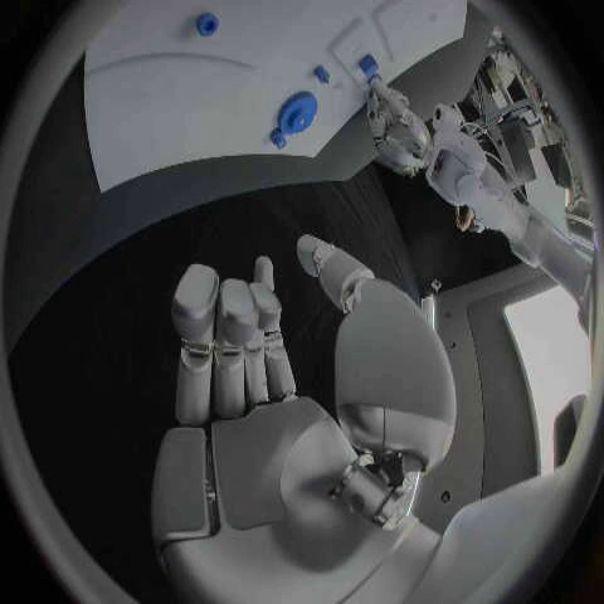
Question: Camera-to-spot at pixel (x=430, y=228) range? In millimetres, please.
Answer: The spot at pixel (x=430, y=228) sits 2293 mm from the camera.

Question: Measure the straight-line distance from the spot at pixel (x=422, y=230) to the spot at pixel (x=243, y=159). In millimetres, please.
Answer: Measured in 3D, the distance from the spot at pixel (x=422, y=230) to the spot at pixel (x=243, y=159) is 3220 mm.

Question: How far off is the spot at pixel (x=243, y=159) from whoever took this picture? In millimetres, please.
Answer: The range from the camera to the spot at pixel (x=243, y=159) is 223 mm.

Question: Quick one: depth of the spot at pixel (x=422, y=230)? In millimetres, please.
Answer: In this image, the depth of the spot at pixel (x=422, y=230) is roughly 2373 mm.

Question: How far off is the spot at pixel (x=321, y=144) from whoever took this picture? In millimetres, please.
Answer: From where the picture was taken, the spot at pixel (x=321, y=144) is about 305 mm away.

